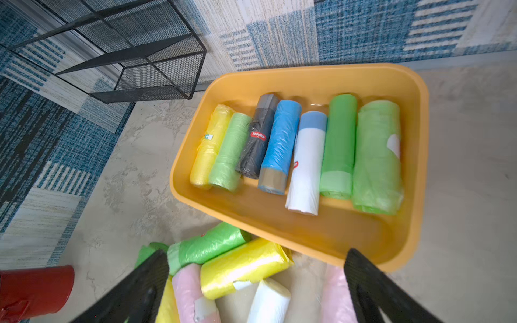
The longest visible dimension of the storage box is 0.352 m.
Side to side, the width of the blue roll at column 275, row 164 is about 0.039 m.
From the camera's viewpoint, the closer of the pink roll at column 196, row 307 and the green roll at column 377, row 196 is the green roll.
Width-wise, the storage box comes in at 0.250 m.
The Euclidean distance from the green roll at column 377, row 196 to the blue roll at column 275, row 164 measures 0.136 m.
